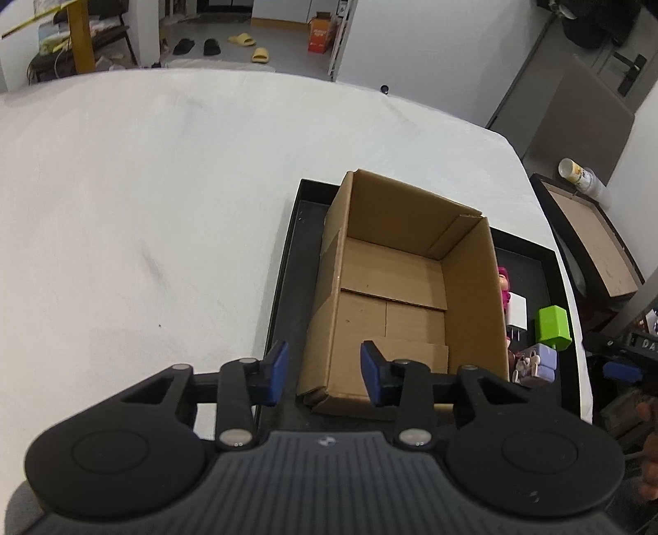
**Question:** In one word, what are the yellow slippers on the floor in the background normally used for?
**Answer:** Footwear

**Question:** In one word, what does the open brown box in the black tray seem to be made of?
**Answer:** Cardboard

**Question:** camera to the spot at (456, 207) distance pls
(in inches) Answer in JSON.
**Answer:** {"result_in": 10.4}

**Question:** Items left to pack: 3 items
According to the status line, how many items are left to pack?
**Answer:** 3 items

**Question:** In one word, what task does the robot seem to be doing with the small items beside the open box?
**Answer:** Packing

